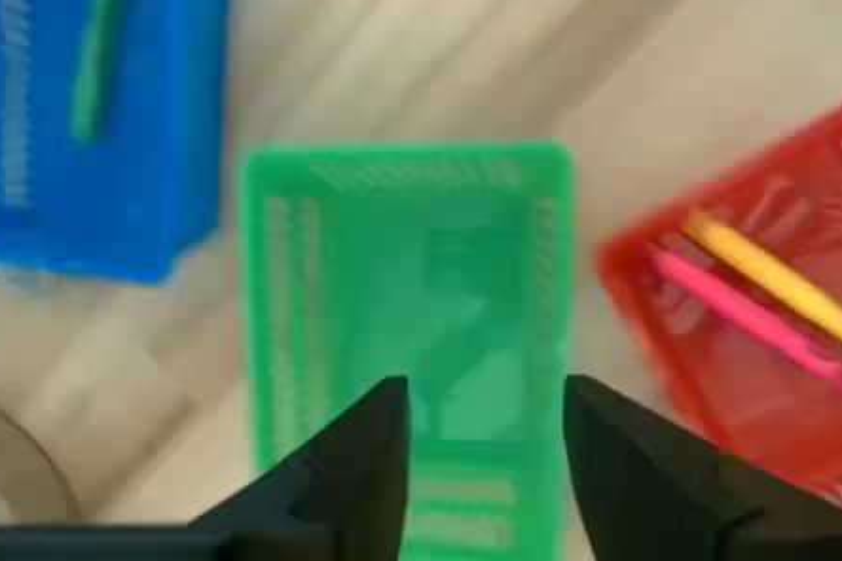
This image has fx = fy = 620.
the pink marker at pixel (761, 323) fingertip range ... 6.4 inches
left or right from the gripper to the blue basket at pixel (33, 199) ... left
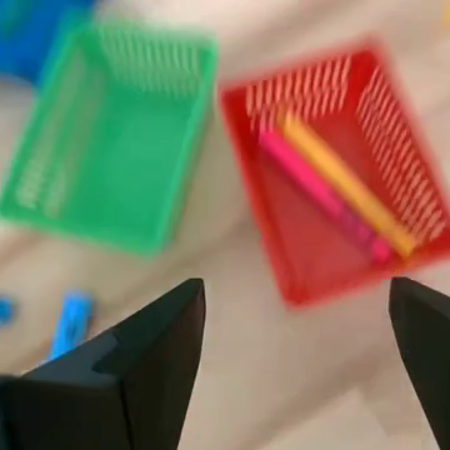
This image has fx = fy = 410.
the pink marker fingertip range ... 7.9 inches
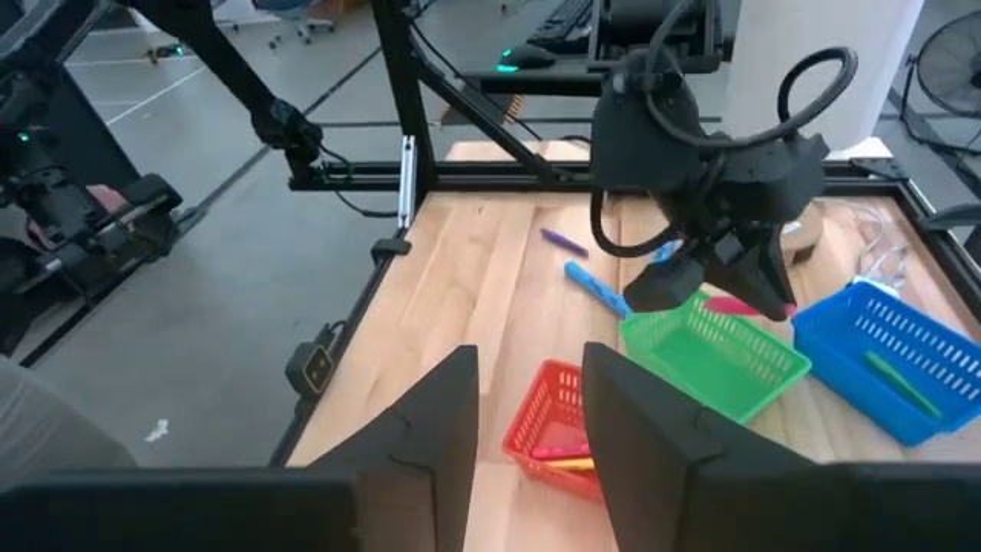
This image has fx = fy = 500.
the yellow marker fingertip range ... 15.7 inches
